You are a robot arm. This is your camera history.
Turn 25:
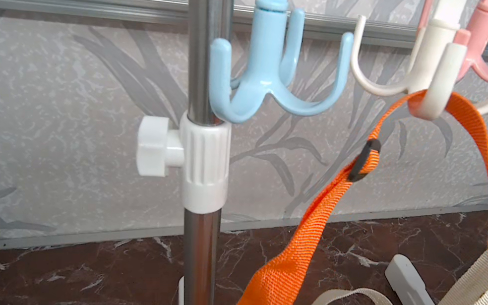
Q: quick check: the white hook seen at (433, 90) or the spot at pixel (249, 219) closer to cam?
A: the white hook seen at (433, 90)
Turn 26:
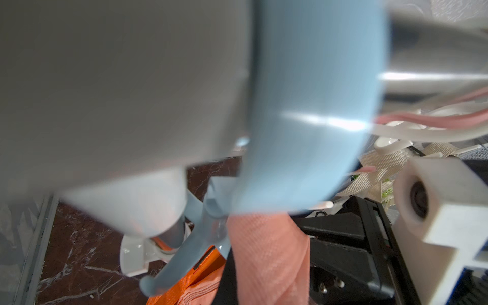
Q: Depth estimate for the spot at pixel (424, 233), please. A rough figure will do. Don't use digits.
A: three inches
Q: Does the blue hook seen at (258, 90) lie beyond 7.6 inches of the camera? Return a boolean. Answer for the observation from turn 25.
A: false
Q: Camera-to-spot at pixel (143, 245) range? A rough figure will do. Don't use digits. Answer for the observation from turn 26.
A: four inches
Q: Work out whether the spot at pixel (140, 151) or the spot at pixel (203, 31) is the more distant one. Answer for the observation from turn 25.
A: the spot at pixel (140, 151)
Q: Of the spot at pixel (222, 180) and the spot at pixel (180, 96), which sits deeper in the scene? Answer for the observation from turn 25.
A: the spot at pixel (180, 96)
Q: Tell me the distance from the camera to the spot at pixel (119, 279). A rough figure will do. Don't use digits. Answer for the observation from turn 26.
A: three inches
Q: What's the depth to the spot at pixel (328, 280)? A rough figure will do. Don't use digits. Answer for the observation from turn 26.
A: five inches
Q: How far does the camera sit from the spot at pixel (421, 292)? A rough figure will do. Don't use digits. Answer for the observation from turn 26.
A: four inches
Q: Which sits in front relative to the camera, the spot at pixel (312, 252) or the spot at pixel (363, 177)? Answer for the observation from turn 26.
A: the spot at pixel (312, 252)
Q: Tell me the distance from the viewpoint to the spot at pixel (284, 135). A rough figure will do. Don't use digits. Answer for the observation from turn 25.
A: twenty-five inches
